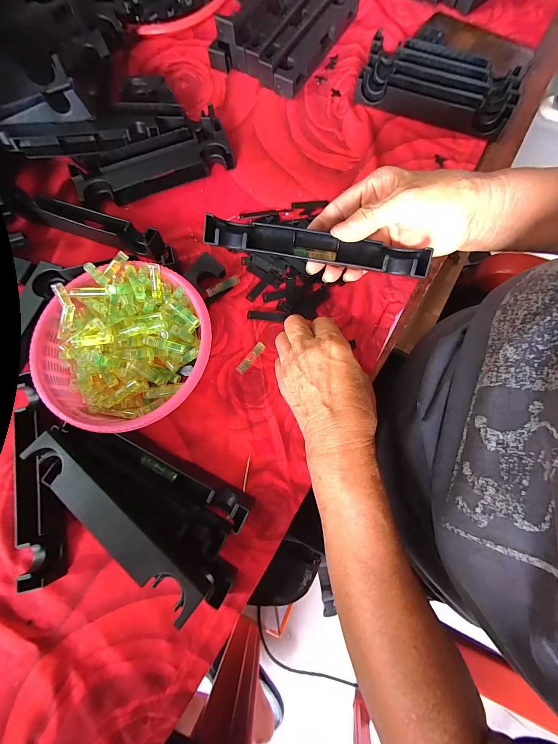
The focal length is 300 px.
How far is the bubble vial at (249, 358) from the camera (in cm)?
33.2
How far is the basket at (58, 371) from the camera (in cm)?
31.3
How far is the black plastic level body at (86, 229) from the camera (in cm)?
36.7
